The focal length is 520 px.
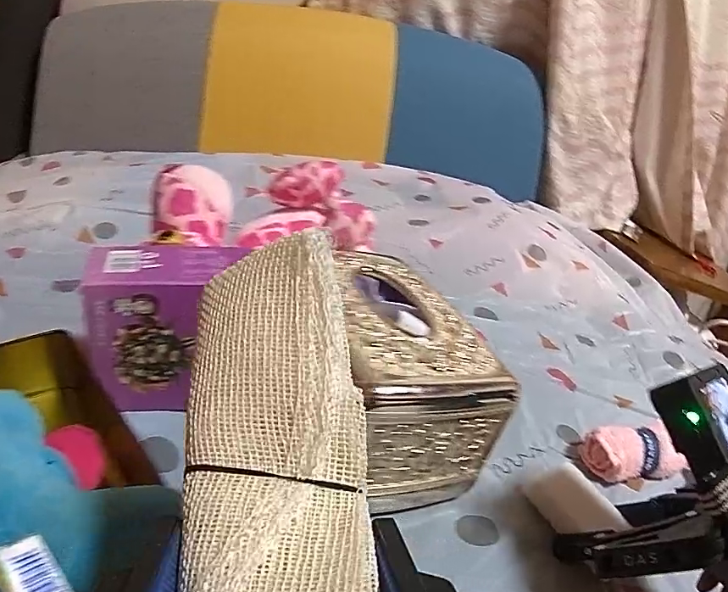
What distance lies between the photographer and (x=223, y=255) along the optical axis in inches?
13.71

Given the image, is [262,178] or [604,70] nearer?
[262,178]

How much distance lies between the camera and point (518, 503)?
1.134 ft

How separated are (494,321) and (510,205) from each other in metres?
0.381

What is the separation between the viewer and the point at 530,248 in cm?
74.9

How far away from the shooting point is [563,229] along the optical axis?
93.5cm

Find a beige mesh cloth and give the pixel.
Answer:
(278, 453)

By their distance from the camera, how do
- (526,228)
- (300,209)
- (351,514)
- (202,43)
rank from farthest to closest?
1. (202,43)
2. (526,228)
3. (300,209)
4. (351,514)

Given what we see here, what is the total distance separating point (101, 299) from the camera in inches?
11.35

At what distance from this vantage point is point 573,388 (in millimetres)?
518

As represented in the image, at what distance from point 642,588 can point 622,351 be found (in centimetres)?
37.9

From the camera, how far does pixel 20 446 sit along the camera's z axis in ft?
0.699

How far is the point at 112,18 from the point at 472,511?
1.140 meters

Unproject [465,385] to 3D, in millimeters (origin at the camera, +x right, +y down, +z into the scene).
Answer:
(57, 47, 281)

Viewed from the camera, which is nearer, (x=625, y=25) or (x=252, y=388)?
(x=252, y=388)

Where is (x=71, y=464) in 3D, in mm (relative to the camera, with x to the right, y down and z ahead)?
(-165, 92, 251)

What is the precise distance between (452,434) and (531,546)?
0.365ft

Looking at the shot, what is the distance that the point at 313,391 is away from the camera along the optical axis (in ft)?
0.389
